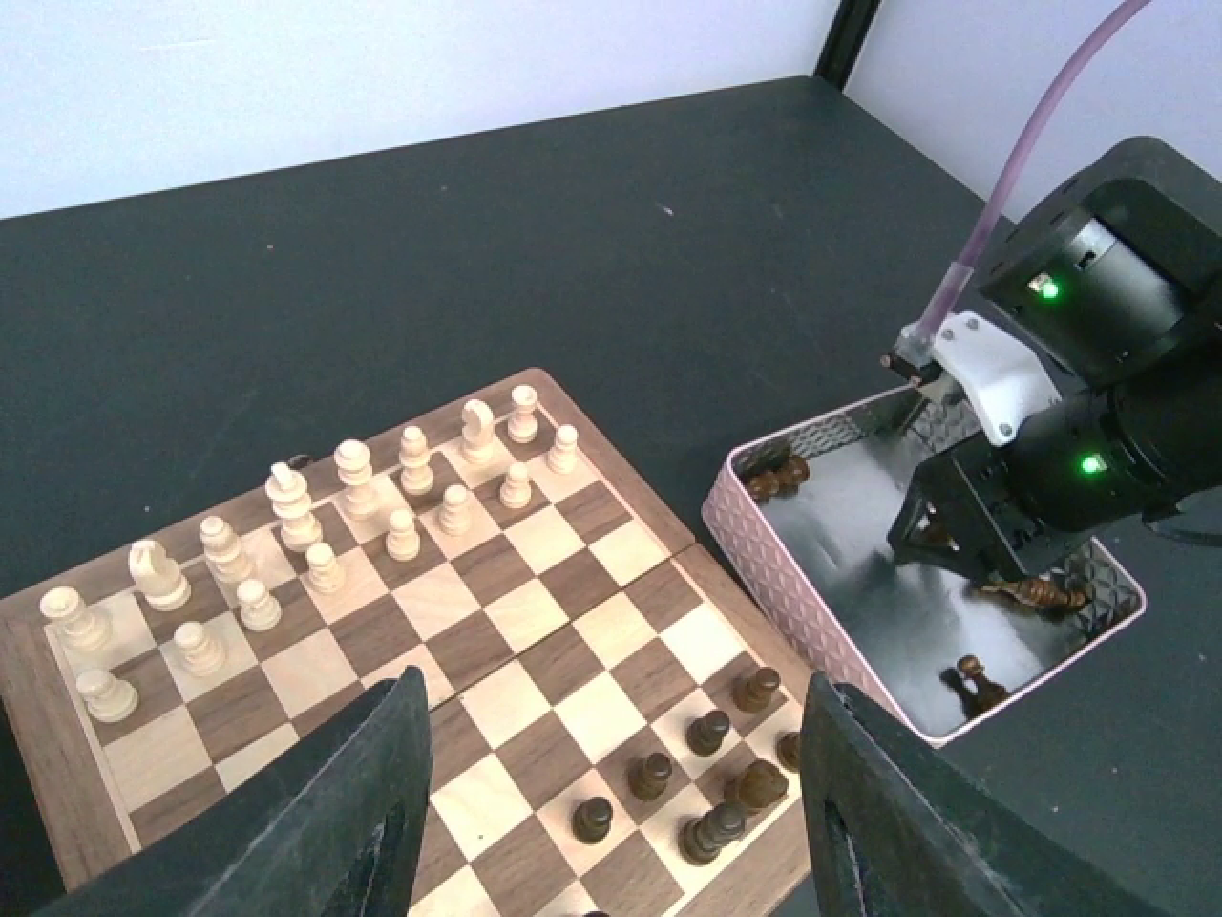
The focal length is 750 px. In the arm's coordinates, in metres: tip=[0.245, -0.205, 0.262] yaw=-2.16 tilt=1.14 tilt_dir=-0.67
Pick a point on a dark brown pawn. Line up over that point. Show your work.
Dark brown pawn: at (652, 772)
Going straight down, the gripper lands: below the picture
Error right in the picture ≈ 0.048 m
Error up in the picture ≈ 0.055 m
Picture right, in the arm's axes = (cos(yaw), sin(yaw)) = (cos(-2.16), sin(-2.16)) = (-0.556, -0.831)
Picture up, in the arm's axes = (-sin(yaw), cos(yaw)) = (0.831, -0.556)
Move = error right × picture right + error up × picture up = 0.048 × (-0.556, -0.831) + 0.055 × (0.831, -0.556) = (0.019, -0.070) m
Target = tip + move = (0.245, -0.205) + (0.019, -0.070) = (0.264, -0.275) m
Length of the move = √(0.019² + (-0.070)²) = 0.073 m
Lined up before moving (within 0.02 m)? 0.073 ≥ 0.02, so no
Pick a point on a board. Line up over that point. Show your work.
Board: at (506, 593)
Going straight down, the gripper lands: below the picture
Error right in the picture ≈ -0.015 m
Error up in the picture ≈ 0.140 m
Picture right, in the arm's axes = (cos(yaw), sin(yaw)) = (cos(-2.16), sin(-2.16)) = (-0.556, -0.831)
Picture up, in the arm's axes = (-sin(yaw), cos(yaw)) = (0.831, -0.556)
Move = error right × picture right + error up × picture up = -0.015 × (-0.556, -0.831) + 0.140 × (0.831, -0.556) = (0.125, -0.065) m
Target = tip + move = (0.245, -0.205) + (0.125, -0.065) = (0.370, -0.270) m
Length of the move = √(0.125² + (-0.065)²) = 0.141 m
Lined up before moving (within 0.02 m)? 0.141 ≥ 0.02, so no
